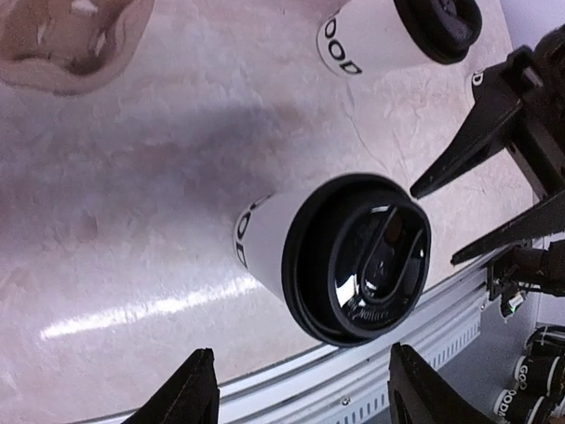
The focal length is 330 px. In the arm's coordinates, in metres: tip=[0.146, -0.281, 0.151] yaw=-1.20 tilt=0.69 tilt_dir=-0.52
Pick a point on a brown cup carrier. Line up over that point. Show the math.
Brown cup carrier: at (71, 30)
Going straight down, the gripper lands at: (187, 267)
Offset right in the picture ≈ -0.087 m
Offset up in the picture ≈ 0.169 m
Picture right, in the arm's axes = (cos(yaw), sin(yaw)) = (cos(-1.20), sin(-1.20)) = (0.362, -0.932)
Picture up, in the arm's axes = (-sin(yaw), cos(yaw)) = (0.932, 0.362)
Move = offset right · picture right + offset up · picture up = -0.087 · (0.362, -0.932) + 0.169 · (0.932, 0.362) = (0.126, 0.142) m
New position = tip + move = (0.146, -0.281) + (0.126, 0.142) = (0.272, -0.139) m
Distance to move = √(0.126² + 0.142²) = 0.190 m
Lined up before the move (within 0.02 m)? 0.190 ≥ 0.02, so no
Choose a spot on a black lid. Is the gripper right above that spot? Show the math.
Black lid: at (439, 11)
Going straight down, the gripper lands at: (187, 267)
Offset right in the picture ≈ 0.129 m
Offset up in the picture ≈ 0.168 m
Picture right, in the arm's axes = (cos(yaw), sin(yaw)) = (cos(-1.20), sin(-1.20)) = (0.362, -0.932)
Picture up, in the arm's axes = (-sin(yaw), cos(yaw)) = (0.932, 0.362)
Move = offset right · picture right + offset up · picture up = 0.129 · (0.362, -0.932) + 0.168 · (0.932, 0.362) = (0.203, -0.059) m
New position = tip + move = (0.146, -0.281) + (0.203, -0.059) = (0.349, -0.340) m
Distance to move = √(0.203² + (-0.059)²) = 0.211 m
Lined up (within 0.02 m)? 0.211 ≥ 0.02, so no
